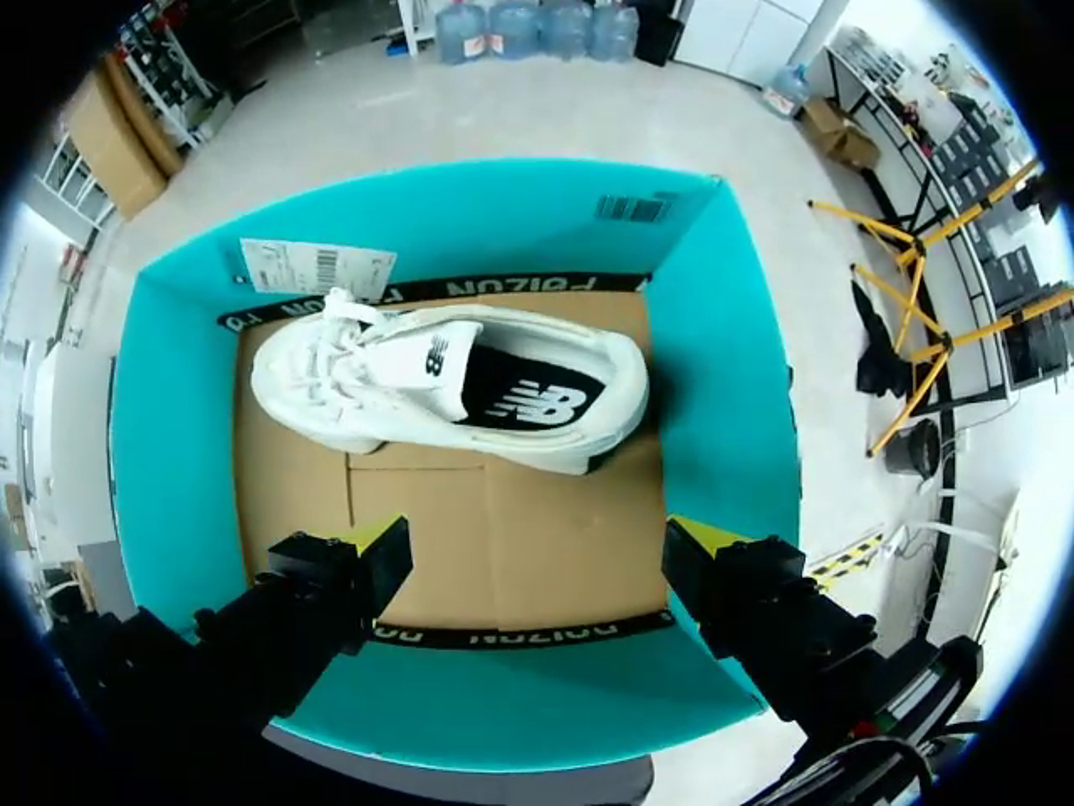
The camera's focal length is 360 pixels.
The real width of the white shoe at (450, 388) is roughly 2.8 inches.
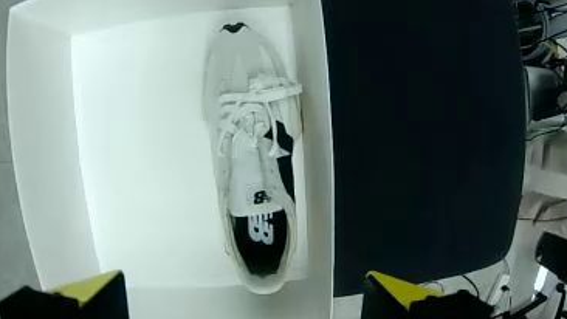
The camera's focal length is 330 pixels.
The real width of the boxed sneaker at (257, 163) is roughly 3.3 inches.
